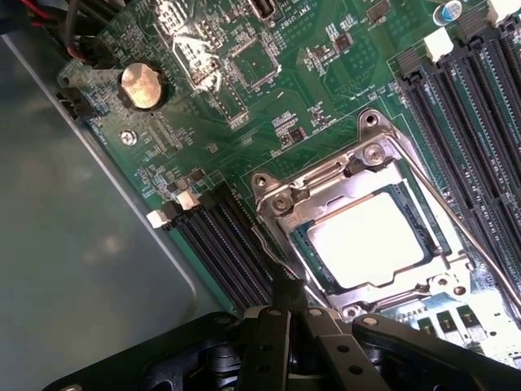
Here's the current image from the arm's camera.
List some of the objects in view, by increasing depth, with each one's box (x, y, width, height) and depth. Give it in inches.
- black RAM slot: [404, 74, 69, 142], 4.8 in
- silver screw: [363, 143, 23, 22], 5.2 in
- green motherboard: [59, 0, 462, 288], 5.4 in
- silver screw: [272, 195, 19, 17], 5.9 in
- silver screw: [120, 130, 18, 17], 6.3 in
- silver screw: [343, 305, 19, 14], 6.4 in
- black RAM slot: [172, 185, 100, 127], 6.5 in

